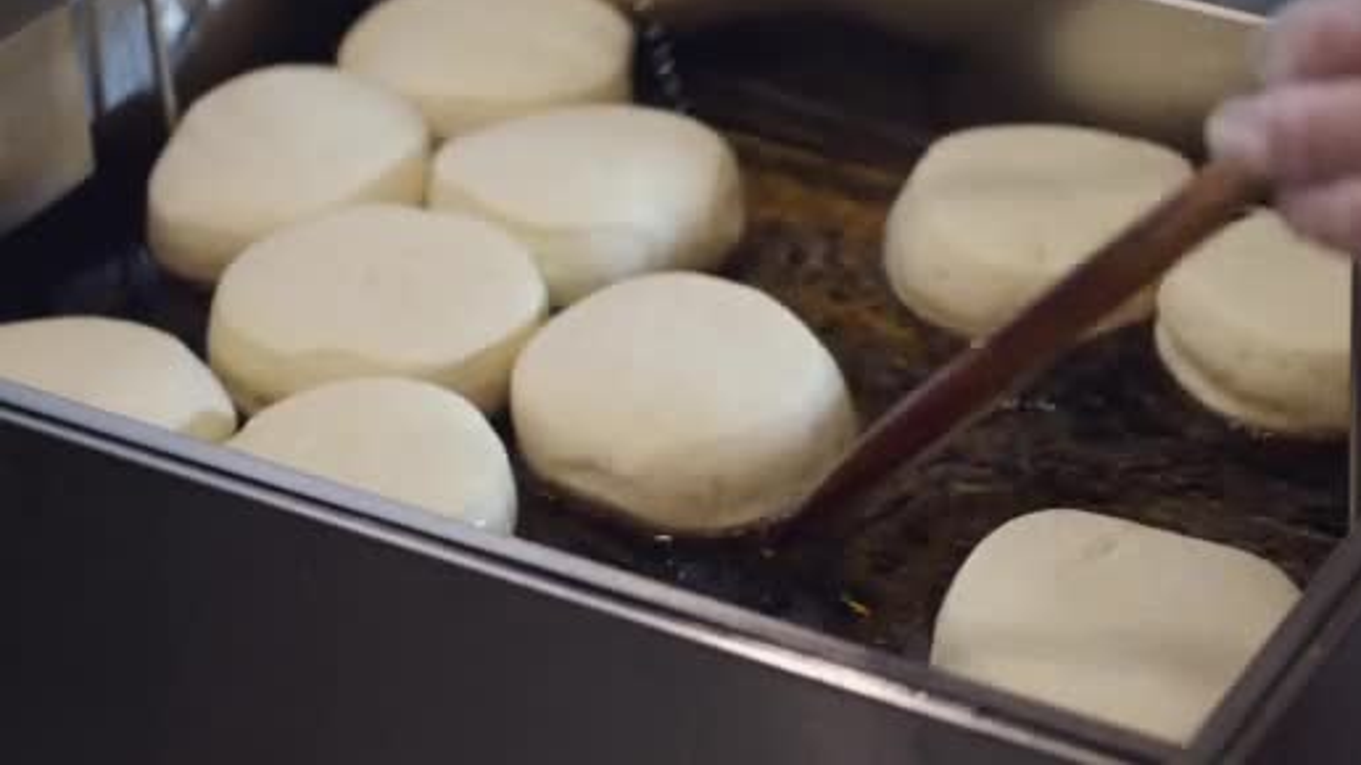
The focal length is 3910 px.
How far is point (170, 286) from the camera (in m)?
1.28
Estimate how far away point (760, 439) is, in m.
1.15
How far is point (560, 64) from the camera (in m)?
1.33
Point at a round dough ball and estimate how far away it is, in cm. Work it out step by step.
Position in the image: (1109, 618)
Opposite edges: (942, 608), (1272, 629)
Span in pixels = sqrt((1272 - 942)^2 + (629 - 608)^2) = 331 px
Real span ≈ 8.8 cm
Distance = focal length * real span / span in pixels = 3910 * 8.8 / 331 = 104.0 cm
